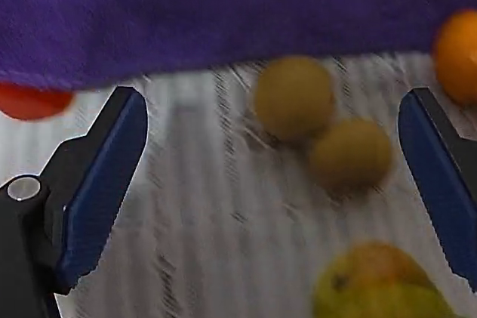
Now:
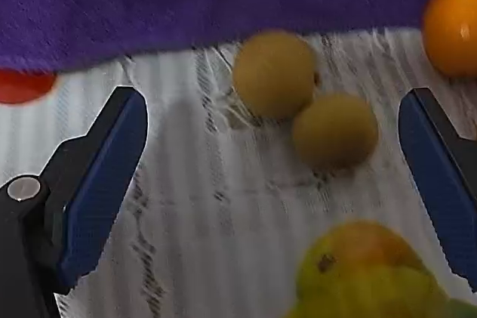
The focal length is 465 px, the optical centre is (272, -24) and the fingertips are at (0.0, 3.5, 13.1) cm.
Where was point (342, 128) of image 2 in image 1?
[357, 152]
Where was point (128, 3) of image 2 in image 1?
[151, 24]
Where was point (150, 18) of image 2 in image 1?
[172, 40]
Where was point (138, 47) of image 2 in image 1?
[158, 67]
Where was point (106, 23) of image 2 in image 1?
[128, 43]
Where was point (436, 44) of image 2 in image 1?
[447, 69]
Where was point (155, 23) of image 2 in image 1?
[176, 45]
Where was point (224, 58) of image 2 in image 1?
[242, 79]
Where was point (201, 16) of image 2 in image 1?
[223, 40]
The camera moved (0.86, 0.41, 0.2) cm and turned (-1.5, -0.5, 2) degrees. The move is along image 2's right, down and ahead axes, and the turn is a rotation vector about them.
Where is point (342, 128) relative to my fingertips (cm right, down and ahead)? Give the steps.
In image 1: (357, 152)
Lens distortion: too large to triangulate
Estimated depth ~ 12.7 cm
Right of the camera ~ 2.0 cm
Down from the camera ~ 4.3 cm
Offset = (right, down, depth) - fingertips = (2.0, 4.3, 12.7) - (0.0, 3.5, 13.1) = (2.0, 0.8, -0.4) cm
Would the fingertips close on that exact spot? maybe
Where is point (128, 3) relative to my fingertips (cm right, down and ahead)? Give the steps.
In image 1: (151, 24)
Lens distortion: small
With the camera's turn undone = (151, 24) rotated by (1.5, 0.5, -2) degrees = (157, 16)
Disparity in x = 157 - 128 = 29 px
Pixels from centre = 157 - 272 = -115 px
Depth = (focal length * move right - pixels from centre * move ahead) / disparity = (465 * 0.86 - (-115) * 0.2) / 29 = (399.9 - (-23)) / 29 = 422.9 / 29 = 14.6 cm
Right of the camera ~ -4.7 cm
Down from the camera ~ 0.9 cm
Offset = (right, down, depth) - fingertips = (-4.7, 0.9, 14.6) - (0.0, 3.5, 13.1) = (-4.7, -2.6, 1.5) cm
Would the fingertips close on that exact spot? no
